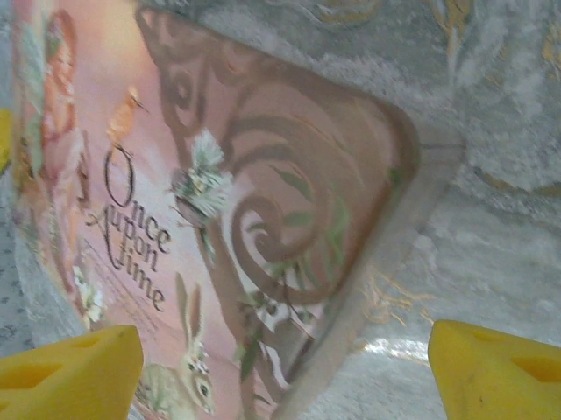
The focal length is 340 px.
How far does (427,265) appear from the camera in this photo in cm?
15.6

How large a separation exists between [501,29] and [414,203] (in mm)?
74

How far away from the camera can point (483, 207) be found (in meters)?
0.139

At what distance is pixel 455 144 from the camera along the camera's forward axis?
141 mm

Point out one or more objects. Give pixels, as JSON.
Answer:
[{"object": "title lettering", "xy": [132, 227]}]

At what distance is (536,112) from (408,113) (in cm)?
4.7

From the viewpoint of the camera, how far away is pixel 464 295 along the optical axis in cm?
14.8

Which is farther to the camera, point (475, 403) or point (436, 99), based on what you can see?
point (436, 99)

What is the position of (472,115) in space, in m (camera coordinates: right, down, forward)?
(0.076, -0.038, 0.136)

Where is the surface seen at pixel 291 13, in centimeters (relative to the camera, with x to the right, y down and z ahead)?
(0.5, -10.4, 18.0)

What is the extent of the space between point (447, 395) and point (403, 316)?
0.082 m

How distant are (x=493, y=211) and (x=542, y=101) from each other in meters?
0.043

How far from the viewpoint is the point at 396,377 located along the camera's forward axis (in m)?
0.173

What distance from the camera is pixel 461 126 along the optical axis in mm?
139

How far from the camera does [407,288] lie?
16.3 centimetres

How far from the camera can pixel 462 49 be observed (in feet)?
0.443

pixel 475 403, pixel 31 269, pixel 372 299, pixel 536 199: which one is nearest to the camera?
pixel 475 403

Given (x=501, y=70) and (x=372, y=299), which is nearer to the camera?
(x=501, y=70)
